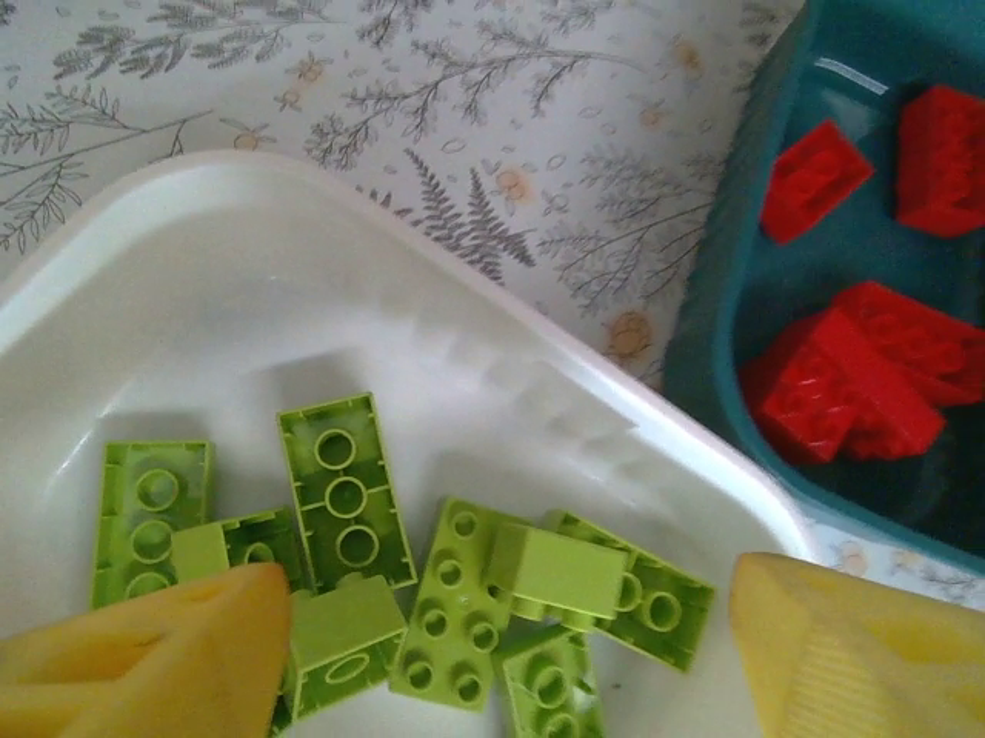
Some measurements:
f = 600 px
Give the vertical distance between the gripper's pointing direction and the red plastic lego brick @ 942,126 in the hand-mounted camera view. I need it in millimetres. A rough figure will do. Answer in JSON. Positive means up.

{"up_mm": 53}

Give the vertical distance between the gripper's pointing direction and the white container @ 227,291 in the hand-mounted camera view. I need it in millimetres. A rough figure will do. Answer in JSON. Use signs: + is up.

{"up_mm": 4}

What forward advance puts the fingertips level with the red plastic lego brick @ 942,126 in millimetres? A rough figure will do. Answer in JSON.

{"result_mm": 236}

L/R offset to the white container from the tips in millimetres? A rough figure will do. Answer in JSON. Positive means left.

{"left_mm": 98}

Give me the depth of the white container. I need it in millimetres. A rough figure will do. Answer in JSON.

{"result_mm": 212}

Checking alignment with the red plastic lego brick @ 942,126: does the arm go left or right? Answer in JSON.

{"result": "right"}

